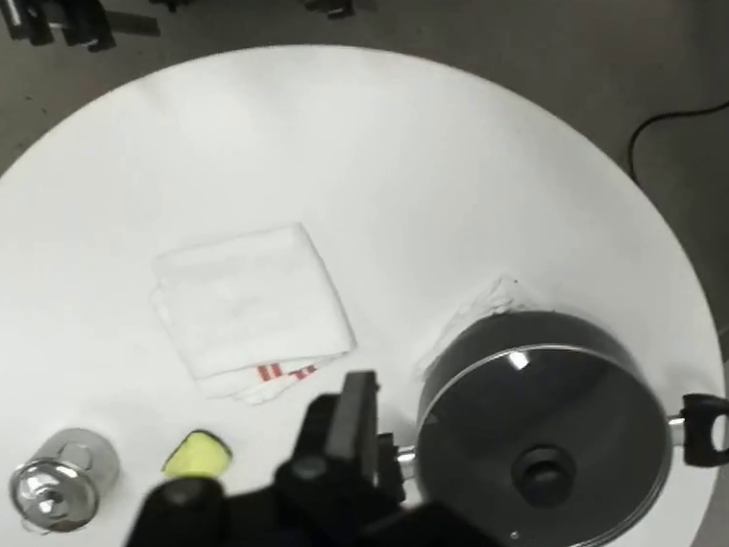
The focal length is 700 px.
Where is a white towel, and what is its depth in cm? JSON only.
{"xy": [247, 306], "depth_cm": 73.9}
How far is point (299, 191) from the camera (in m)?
0.696
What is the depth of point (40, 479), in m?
0.745
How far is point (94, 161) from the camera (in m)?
0.688
